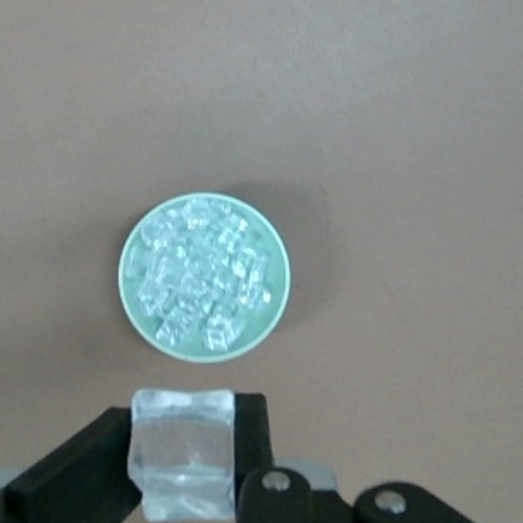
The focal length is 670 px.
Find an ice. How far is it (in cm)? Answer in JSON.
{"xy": [183, 432], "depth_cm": 13.8}
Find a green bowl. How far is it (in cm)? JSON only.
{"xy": [264, 320], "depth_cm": 53.3}
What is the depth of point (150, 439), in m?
0.14
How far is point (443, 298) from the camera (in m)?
0.57
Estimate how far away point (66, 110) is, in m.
0.56
